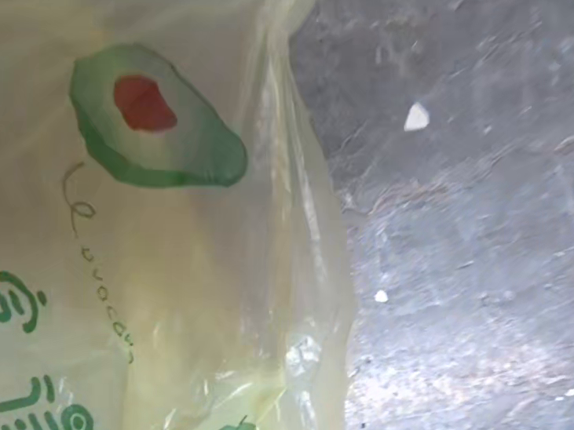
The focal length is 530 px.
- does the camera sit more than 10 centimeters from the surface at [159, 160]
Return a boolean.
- true
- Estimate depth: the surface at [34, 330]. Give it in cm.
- approx. 17.2 centimeters
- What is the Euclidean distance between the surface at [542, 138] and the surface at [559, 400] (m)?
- approx. 0.104 meters
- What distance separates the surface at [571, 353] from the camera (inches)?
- approx. 8.2 inches
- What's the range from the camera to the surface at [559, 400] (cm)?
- approx. 21.0 centimeters
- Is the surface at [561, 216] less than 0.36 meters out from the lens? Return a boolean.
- true
